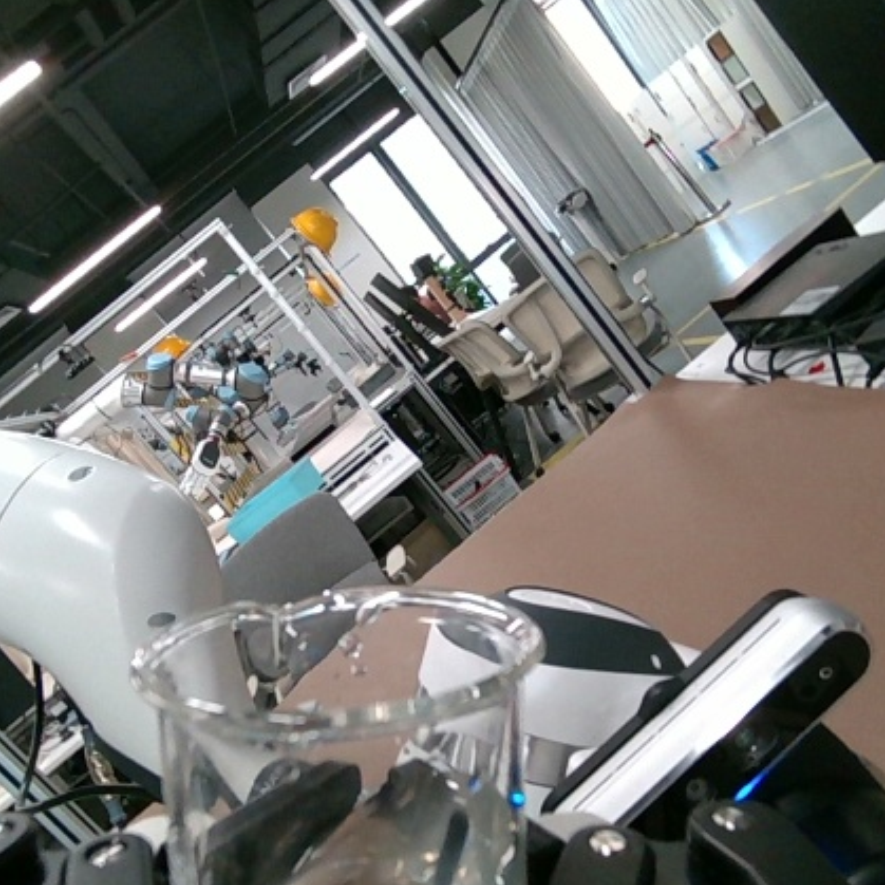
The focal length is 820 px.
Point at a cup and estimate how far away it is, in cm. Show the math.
Pixel: (349, 820)
Edge pixels: (163, 778), (520, 778)
Span in pixels = 520 - 163 = 357 px
Actual span: about 4.2 cm
Depth = focal length * actual span / span in pixels = 820 * 4.2 / 357 = 9.6 cm
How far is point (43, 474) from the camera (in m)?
0.371
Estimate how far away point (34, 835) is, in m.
0.106
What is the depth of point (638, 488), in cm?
102.3
